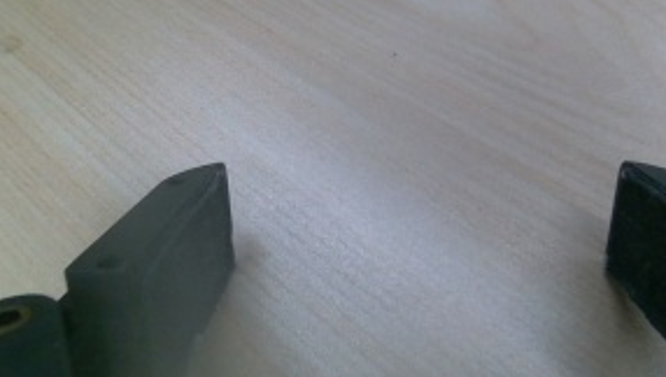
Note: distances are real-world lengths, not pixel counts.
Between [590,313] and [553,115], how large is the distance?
0.047 metres

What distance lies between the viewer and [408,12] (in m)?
0.135

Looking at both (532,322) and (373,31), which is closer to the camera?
(532,322)

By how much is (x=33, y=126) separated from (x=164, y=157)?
1.37 inches

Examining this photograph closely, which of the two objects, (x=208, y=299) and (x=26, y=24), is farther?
(x=26, y=24)

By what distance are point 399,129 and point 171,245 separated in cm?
6.4

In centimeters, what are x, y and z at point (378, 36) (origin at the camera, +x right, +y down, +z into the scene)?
(1.2, -4.1, 13.2)

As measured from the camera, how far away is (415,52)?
5.06 inches

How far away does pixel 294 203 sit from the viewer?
0.369 ft

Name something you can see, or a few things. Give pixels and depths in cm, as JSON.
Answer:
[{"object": "table", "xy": [373, 24], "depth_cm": 13.4}]

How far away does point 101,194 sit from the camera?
11.8 cm

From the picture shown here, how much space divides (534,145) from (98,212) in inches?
3.90

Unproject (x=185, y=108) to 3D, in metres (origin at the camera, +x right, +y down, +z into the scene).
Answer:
(-0.036, -0.020, 0.127)

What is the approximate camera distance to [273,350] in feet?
0.326

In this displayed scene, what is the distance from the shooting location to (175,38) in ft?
0.450

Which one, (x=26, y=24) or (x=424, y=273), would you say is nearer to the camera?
(x=424, y=273)

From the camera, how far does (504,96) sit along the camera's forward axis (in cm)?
12.0

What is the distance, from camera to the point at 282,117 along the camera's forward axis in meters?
0.123
